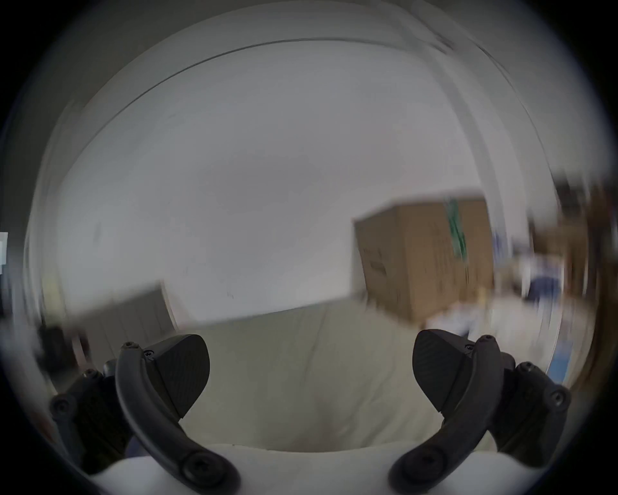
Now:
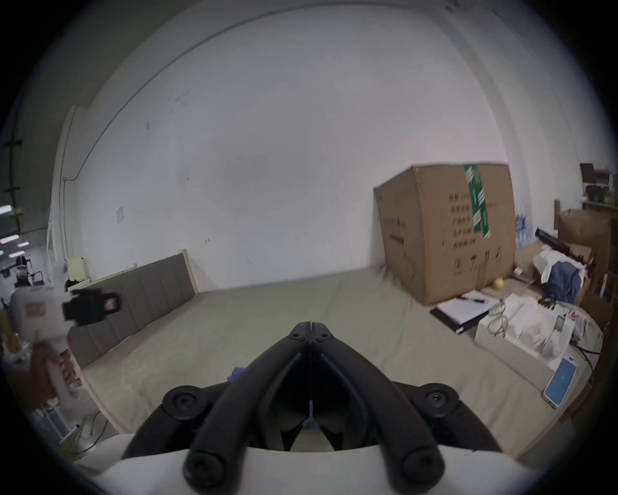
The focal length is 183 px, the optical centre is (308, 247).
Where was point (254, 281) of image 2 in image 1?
[234, 314]
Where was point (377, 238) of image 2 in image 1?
[357, 267]
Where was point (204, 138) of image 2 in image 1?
[186, 165]
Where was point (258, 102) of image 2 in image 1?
[241, 132]
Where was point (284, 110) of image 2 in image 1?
[266, 141]
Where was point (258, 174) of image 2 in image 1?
[239, 205]
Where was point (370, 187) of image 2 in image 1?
[349, 217]
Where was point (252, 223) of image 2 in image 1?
[232, 255]
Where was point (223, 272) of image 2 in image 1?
[203, 305]
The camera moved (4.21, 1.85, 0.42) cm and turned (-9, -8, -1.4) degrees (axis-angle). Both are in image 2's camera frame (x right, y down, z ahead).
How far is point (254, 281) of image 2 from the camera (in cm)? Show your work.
Match in image 1: (234, 314)
Lens distortion: too large to triangulate
Estimated depth: about 127.8 cm
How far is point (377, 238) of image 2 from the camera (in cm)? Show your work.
Match in image 1: (357, 267)
Lens distortion: small
Without the rotation = (357, 267) rotated by (9, 8, 1.4) degrees = (385, 240)
Parallax in x = 385 - 377 = 8 px, too small to triangulate
Estimated depth: about 113.6 cm
